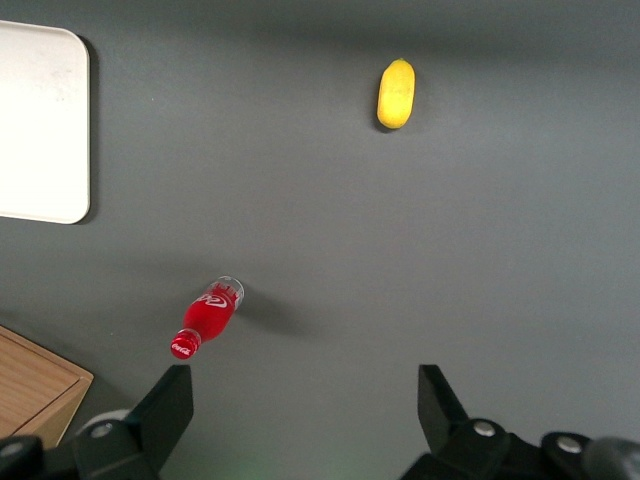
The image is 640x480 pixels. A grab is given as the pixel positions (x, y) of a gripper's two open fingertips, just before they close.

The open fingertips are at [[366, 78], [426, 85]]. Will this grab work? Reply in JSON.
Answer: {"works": true}

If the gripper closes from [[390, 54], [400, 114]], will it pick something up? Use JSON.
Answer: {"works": false, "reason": "finger_hits_object"}

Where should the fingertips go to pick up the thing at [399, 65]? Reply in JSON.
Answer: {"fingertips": [[370, 92], [417, 98]]}

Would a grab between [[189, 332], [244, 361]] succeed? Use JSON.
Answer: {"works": false, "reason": "finger_hits_object"}

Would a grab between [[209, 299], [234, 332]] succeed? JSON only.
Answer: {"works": false, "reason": "misses"}

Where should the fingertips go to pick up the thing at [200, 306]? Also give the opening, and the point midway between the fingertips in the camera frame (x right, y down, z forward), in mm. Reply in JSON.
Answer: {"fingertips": [[164, 320], [219, 350]], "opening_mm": 73, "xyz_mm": [-154, 111, 448]}

